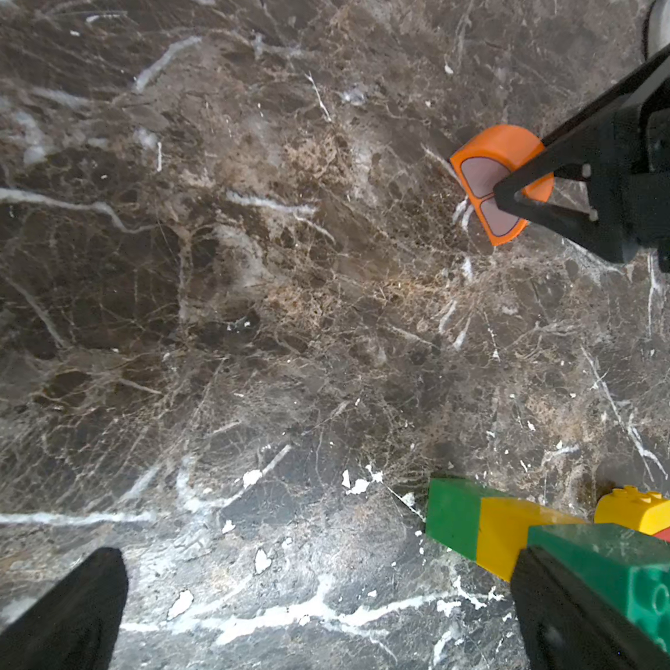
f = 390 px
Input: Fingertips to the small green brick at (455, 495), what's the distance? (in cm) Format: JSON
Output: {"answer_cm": 15.0}
